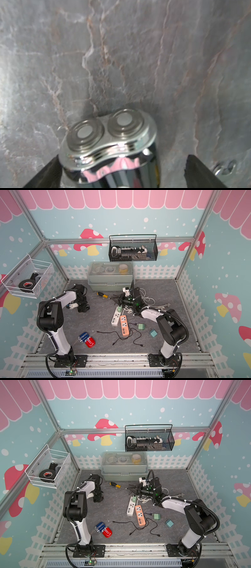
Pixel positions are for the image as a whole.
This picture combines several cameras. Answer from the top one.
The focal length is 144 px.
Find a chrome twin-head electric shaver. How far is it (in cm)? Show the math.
Position in the image: (110, 160)
Opposite edges: (68, 178), (156, 152)
Size in pixels = sqrt((156 - 68)**2 + (178 - 152)**2) = 92 px
Real size ~ 5.0 cm
Depth = focal length * real size / size in pixels = 144 * 5.0 / 92 = 7.8 cm
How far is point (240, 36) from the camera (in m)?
0.092
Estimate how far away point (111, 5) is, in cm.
7.3
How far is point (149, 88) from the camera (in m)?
0.096
